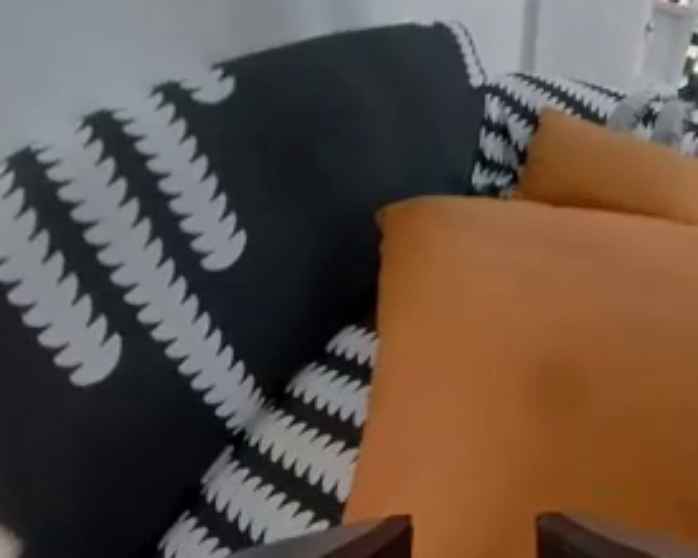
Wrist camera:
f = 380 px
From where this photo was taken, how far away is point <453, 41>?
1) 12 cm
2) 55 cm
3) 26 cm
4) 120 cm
2
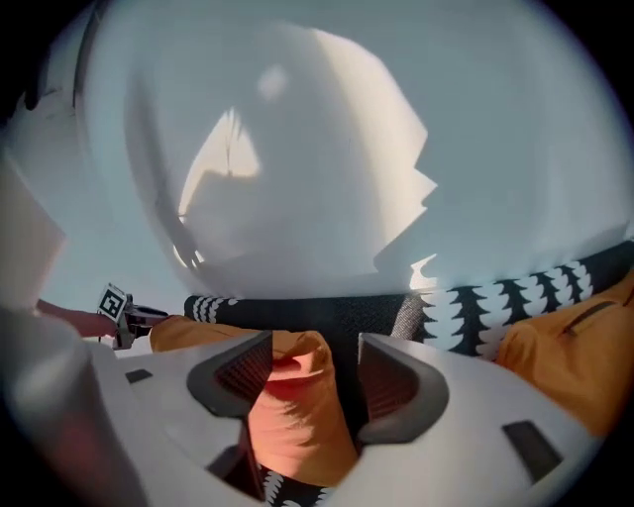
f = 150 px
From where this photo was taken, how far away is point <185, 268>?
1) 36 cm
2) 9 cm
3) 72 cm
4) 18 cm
1
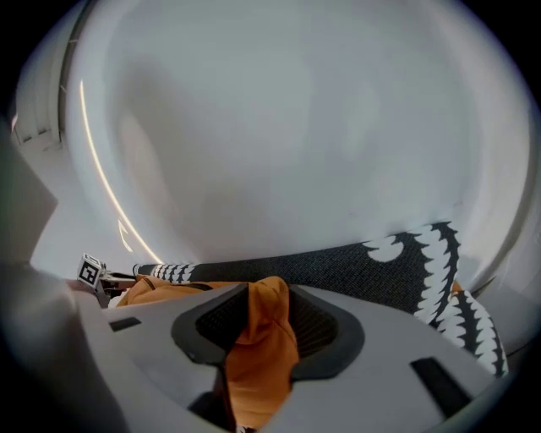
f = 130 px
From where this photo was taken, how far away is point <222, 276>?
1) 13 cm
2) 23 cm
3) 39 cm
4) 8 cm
2
